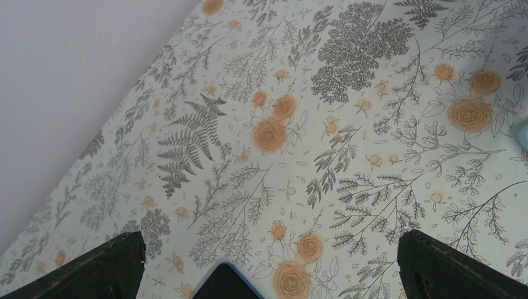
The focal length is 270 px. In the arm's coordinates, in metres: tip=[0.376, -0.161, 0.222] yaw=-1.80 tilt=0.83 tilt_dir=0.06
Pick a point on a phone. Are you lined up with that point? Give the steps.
Phone: at (226, 284)
Spot straight below the gripper: (331, 245)
Gap right in the picture: about -0.119 m
Gap up in the picture: about -0.040 m
Picture right, in the arm's axes = (cos(yaw), sin(yaw)) = (cos(-1.80), sin(-1.80)) = (-0.227, -0.974)
Picture up, in the arm's axes = (-sin(yaw), cos(yaw)) = (0.974, -0.227)
Move = gap right * picture right + gap up * picture up = -0.119 * (-0.227, -0.974) + (-0.040) * (0.974, -0.227) = (-0.012, 0.125) m
New position = tip + move = (0.376, -0.161) + (-0.012, 0.125) = (0.364, -0.036) m
Distance to move = sqrt((-0.012)^2 + 0.125^2) = 0.126 m
Lined up (within 0.02 m)? 0.126 >= 0.02, so no
